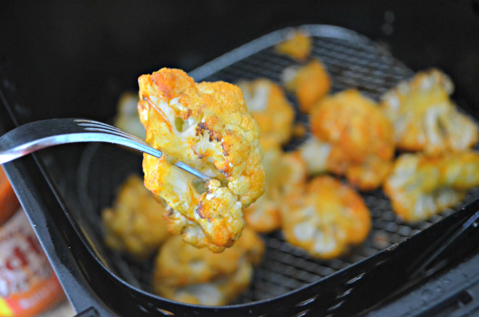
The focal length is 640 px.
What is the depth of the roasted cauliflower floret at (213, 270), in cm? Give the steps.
Endpoints: (152, 273), (260, 261)
Real size ≈ 4.6 cm
Size in the image = √((260 − 152)² + (273 − 261)²) = 109 px
Depth = focal length × real size ÷ size in the image = 640 × 4.6 ÷ 109 = 27.0 cm
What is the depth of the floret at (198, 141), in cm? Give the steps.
Endpoints: (182, 70), (195, 247)
Real size ≈ 5.7 cm
Size in the image = √((195 − 182)² + (247 − 70)²) = 177 px
Depth = focal length × real size ÷ size in the image = 640 × 5.7 ÷ 177 = 20.6 cm
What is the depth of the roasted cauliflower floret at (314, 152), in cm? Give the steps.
Endpoints: (314, 136), (314, 174)
Real size ≈ 1.9 cm
Size in the image = 174 − 136 = 38 px
Depth = focal length × real size ÷ size in the image = 640 × 1.9 ÷ 38 = 32.0 cm
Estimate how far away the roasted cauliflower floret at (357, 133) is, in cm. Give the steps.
Endpoints: (356, 89), (356, 187)
Real size ≈ 4.7 cm
Size in the image = 187 − 89 = 98 px
Depth = focal length × real size ÷ size in the image = 640 × 4.7 ÷ 98 = 30.7 cm
